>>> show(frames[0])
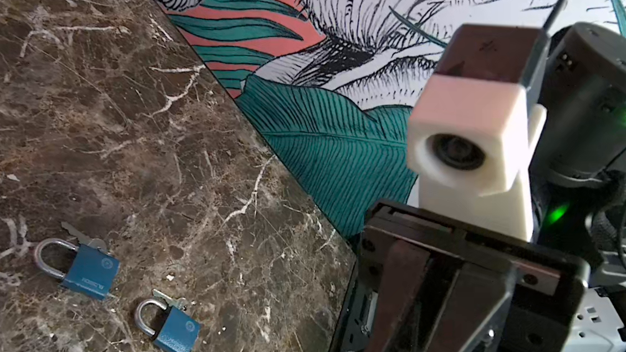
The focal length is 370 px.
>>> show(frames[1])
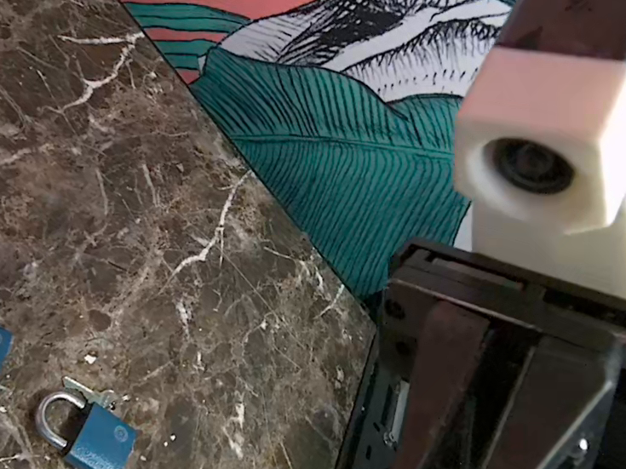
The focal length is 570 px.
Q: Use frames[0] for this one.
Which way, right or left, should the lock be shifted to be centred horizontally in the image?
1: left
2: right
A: 2
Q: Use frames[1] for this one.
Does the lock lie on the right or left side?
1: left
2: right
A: 1
